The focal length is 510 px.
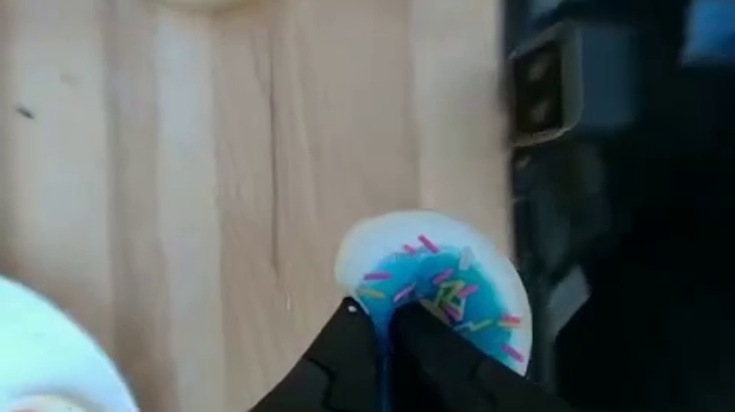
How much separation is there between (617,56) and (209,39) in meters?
0.169

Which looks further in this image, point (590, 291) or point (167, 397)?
point (590, 291)

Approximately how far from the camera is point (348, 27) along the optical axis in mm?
236

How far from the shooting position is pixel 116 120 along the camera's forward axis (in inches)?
8.27

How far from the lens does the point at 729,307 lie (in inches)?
10.75

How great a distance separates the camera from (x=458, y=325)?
10.2 centimetres

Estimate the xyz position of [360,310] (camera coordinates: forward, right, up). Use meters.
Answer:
(0.094, -0.002, -0.019)

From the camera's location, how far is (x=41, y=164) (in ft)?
0.662

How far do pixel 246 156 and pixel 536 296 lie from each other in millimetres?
154

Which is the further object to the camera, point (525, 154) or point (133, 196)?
point (525, 154)

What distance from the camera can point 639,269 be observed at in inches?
10.38

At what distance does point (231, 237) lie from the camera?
0.219 meters

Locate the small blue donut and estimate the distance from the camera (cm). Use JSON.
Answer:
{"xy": [436, 285], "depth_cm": 10.1}

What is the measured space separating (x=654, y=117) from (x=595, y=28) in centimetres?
8.5

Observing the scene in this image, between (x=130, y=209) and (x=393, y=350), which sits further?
(x=130, y=209)

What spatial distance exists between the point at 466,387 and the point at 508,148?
0.655 feet

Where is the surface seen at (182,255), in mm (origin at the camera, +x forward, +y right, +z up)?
(214, -81, -22)

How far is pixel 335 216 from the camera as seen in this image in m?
0.230
